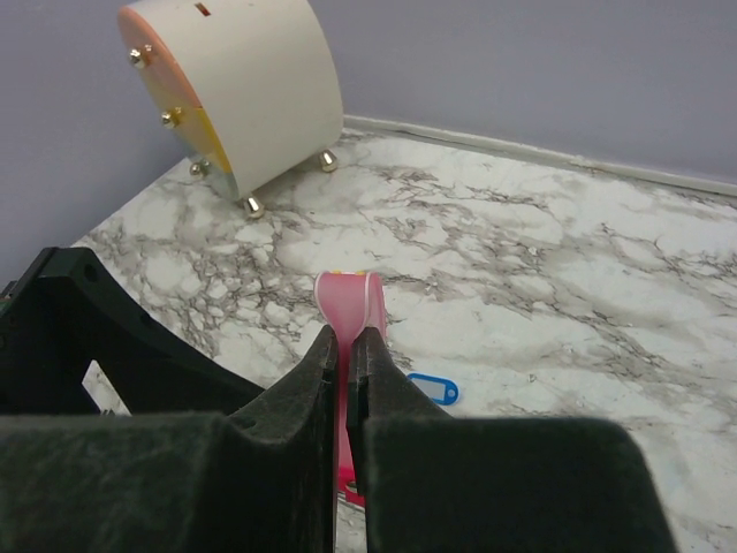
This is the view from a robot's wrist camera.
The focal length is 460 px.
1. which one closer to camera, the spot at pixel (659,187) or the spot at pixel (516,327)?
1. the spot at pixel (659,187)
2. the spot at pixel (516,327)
2
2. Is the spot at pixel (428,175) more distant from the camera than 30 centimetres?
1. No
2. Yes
2
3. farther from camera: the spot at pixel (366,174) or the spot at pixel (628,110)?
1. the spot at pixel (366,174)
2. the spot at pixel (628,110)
1
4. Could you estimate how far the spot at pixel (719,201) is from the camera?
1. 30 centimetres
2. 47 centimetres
2
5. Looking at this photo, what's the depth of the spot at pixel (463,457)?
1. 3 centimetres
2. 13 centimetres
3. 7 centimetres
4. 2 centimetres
1
